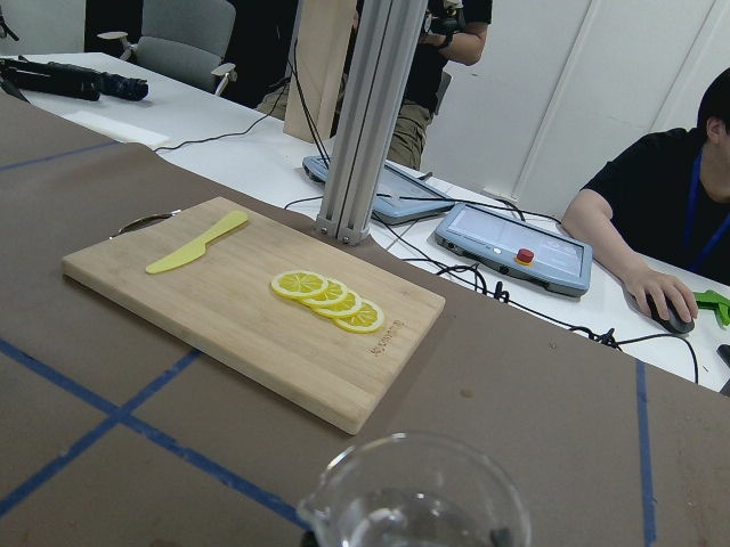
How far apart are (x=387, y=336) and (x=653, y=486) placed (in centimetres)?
26.7

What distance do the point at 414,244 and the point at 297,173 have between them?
336mm

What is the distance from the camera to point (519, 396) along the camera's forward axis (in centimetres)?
52.0

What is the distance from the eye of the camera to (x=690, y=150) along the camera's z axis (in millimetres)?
1234

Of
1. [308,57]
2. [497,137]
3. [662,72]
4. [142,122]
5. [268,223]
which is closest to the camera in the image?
[268,223]

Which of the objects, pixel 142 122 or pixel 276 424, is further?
pixel 142 122

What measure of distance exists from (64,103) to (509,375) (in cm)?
116.5

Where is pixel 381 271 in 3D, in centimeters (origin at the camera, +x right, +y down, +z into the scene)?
(1.8, 0.0, 62.5)

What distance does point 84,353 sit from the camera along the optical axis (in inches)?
17.09

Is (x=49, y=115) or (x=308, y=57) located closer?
(x=49, y=115)

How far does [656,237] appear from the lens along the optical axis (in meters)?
1.294

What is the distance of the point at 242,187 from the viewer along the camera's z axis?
1.031 m

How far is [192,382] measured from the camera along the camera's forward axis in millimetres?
435

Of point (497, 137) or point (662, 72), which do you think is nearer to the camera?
point (662, 72)

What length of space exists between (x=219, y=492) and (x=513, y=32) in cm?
233.4

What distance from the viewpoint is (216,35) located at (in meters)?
2.498

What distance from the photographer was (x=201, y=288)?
1.691ft

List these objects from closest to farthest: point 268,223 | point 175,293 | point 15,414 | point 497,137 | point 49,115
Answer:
point 15,414 < point 175,293 < point 268,223 < point 49,115 < point 497,137

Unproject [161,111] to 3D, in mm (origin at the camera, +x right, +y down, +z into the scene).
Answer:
(-505, -397, 1300)

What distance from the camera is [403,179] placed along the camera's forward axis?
1192mm

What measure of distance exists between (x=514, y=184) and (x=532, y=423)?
215.9 cm

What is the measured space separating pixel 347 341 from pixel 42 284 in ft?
0.956

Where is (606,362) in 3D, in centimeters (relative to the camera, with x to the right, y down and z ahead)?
(27.6, 10.5, 60.8)
